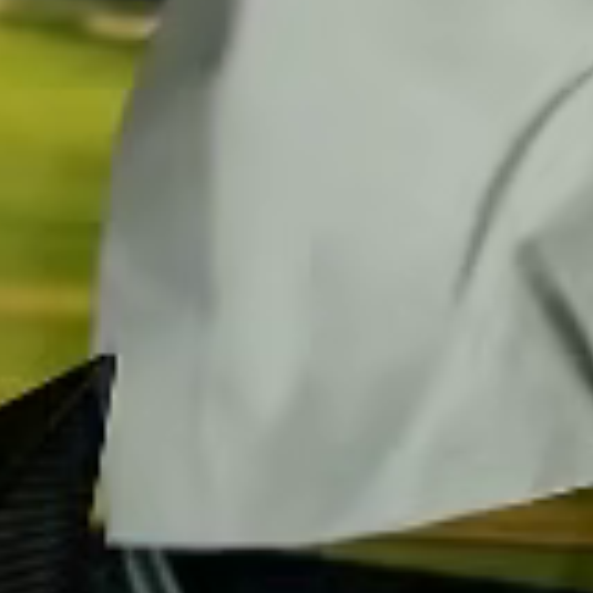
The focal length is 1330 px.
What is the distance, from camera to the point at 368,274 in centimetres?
30.7

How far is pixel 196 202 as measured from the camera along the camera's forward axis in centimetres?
29.0

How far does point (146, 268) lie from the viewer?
11.52 inches

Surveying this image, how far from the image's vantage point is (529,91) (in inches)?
12.22

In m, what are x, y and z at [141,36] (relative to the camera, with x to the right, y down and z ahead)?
(-0.033, -0.055, 0.280)

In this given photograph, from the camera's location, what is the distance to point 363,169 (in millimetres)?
300

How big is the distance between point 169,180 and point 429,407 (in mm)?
84

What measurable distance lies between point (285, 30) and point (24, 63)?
0.182ft

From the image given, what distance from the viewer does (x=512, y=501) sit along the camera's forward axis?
33.1 cm

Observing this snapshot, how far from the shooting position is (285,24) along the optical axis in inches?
11.26

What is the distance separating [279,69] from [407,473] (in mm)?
102

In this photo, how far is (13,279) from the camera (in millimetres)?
287

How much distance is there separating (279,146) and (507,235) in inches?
2.41

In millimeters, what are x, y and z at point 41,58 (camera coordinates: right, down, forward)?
(-53, -49, 275)

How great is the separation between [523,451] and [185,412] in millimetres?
86

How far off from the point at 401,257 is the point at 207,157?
0.172 feet

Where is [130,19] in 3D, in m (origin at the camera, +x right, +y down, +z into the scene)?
(-0.035, -0.058, 0.279)

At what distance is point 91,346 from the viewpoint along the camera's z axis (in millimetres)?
295
